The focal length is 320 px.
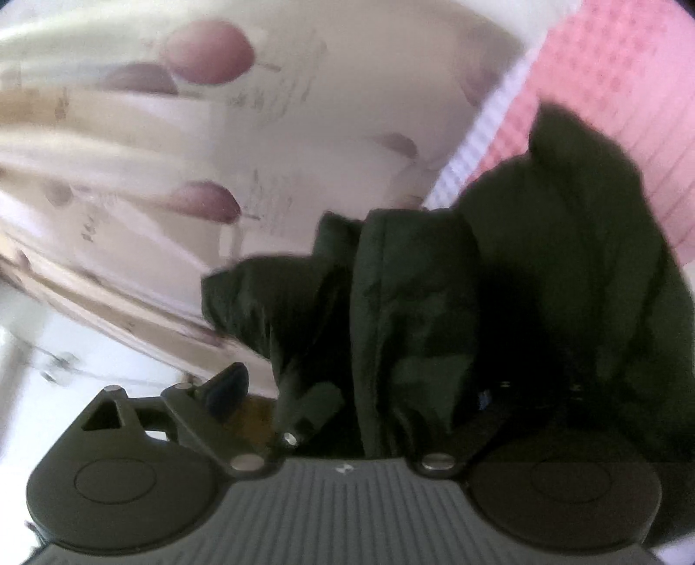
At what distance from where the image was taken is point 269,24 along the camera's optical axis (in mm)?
274

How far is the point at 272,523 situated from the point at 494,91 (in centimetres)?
44.5

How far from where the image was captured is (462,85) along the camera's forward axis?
33.2 centimetres

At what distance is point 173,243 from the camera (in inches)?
27.29

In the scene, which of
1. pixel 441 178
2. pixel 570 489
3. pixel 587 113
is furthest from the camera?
pixel 441 178

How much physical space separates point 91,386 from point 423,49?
1.98 metres

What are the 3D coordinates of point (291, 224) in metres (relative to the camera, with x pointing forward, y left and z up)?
(0.557, 0.090, 0.120)

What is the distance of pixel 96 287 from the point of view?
83.0cm

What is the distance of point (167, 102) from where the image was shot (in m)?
0.36

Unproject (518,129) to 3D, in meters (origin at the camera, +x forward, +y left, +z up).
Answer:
(0.267, -0.178, 0.166)

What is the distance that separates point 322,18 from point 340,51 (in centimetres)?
4.9

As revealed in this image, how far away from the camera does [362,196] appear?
519 mm

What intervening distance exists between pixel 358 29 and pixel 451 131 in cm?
18.3

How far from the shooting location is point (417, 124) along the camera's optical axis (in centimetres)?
38.8

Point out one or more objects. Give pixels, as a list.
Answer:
- jacket (478, 304)

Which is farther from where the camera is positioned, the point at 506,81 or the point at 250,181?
the point at 250,181

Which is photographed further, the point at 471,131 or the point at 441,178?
the point at 441,178

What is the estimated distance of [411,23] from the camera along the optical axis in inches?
10.87
